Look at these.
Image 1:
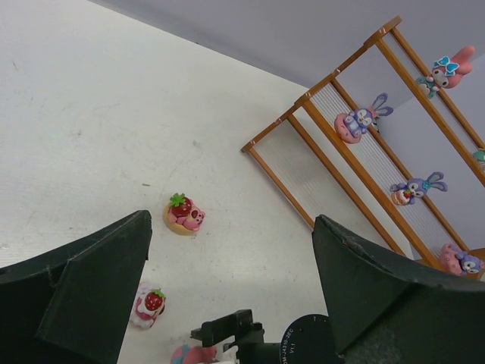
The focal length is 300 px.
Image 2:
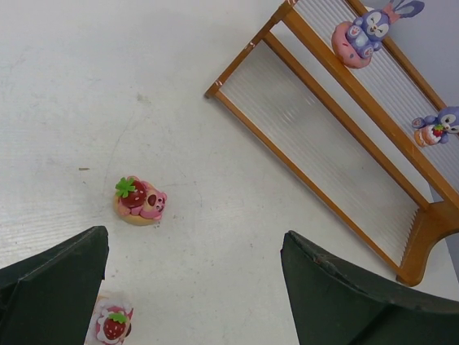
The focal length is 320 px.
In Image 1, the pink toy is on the left.
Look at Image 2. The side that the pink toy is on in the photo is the left.
